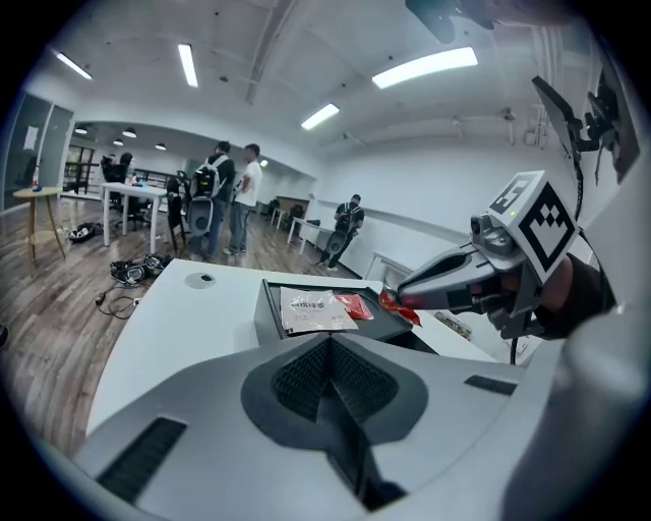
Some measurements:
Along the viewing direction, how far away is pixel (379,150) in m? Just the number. 2.87
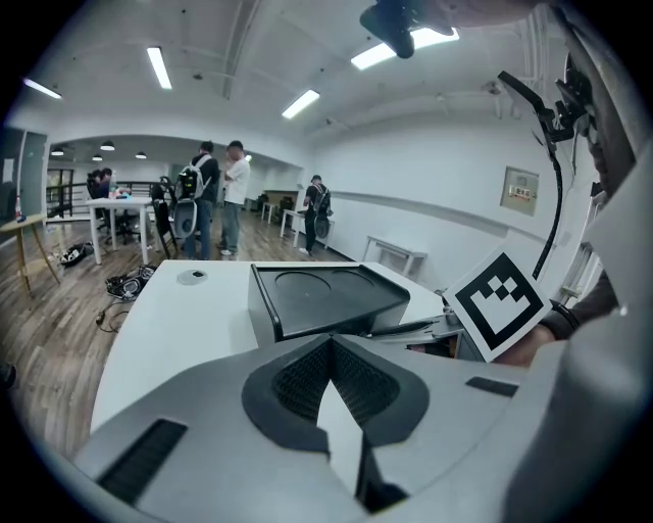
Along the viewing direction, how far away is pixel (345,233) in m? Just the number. 3.35
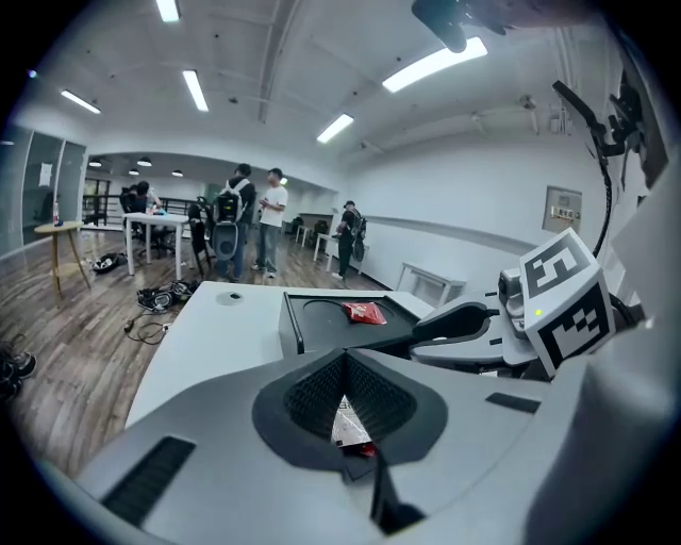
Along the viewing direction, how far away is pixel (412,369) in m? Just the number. 0.07
